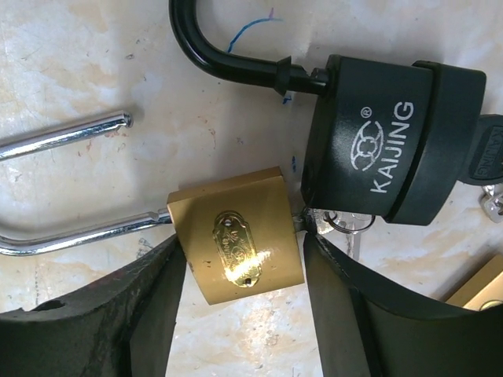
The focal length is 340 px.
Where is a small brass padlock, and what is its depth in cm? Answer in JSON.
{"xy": [230, 212], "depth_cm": 12.9}
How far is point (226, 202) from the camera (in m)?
0.127
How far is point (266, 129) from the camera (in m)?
0.131
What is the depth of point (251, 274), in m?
0.141
